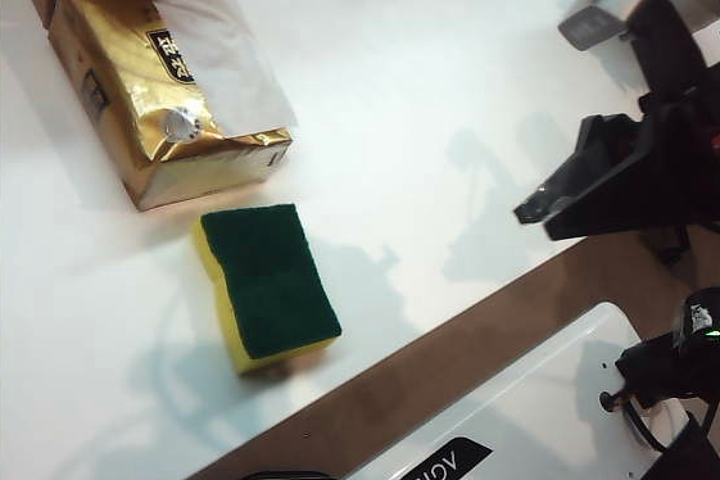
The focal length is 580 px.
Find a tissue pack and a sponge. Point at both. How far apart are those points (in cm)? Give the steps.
Tissue pack: pixel (153, 90), depth ≈ 35.8 cm
Sponge: pixel (268, 285), depth ≈ 39.0 cm
Offset in the image plane ≈ 13.5 cm
Depth offset = 39.0 − 35.8 = 3.2 cm
Total distance = √(offset in the image plane² + depth offset²) = √(13.5² + 3.2²) = 13.9 cm
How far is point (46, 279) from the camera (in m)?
0.343
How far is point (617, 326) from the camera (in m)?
0.619
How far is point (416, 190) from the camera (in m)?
0.534
